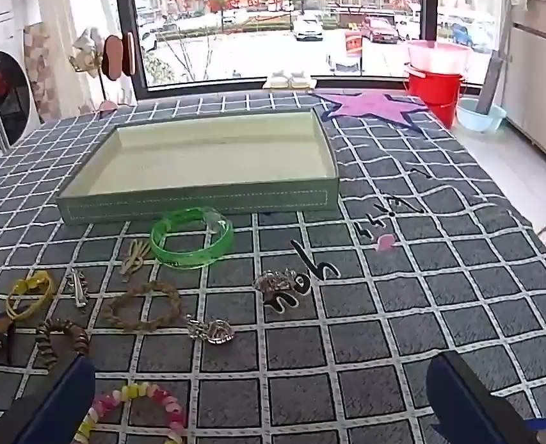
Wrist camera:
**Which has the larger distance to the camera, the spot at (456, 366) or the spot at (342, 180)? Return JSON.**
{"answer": "spot at (342, 180)"}

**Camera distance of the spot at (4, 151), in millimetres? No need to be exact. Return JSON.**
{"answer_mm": 1318}

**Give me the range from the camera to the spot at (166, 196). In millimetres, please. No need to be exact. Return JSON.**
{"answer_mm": 369}

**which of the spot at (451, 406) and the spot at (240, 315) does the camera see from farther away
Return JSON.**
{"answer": "spot at (240, 315)"}

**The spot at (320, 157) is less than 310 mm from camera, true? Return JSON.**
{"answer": false}

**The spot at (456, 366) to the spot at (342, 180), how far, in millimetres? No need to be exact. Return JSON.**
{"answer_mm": 354}

